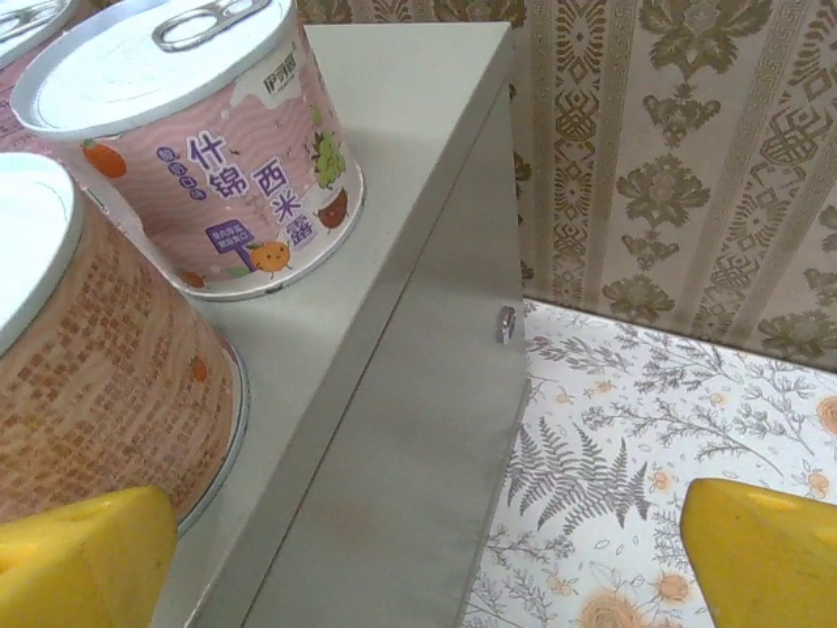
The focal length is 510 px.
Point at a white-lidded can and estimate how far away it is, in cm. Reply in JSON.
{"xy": [192, 101], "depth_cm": 11.0}
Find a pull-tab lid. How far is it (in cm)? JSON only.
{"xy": [42, 221], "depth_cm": 9.0}
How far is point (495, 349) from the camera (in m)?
0.320
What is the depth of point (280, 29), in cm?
11.9
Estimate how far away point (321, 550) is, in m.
0.151
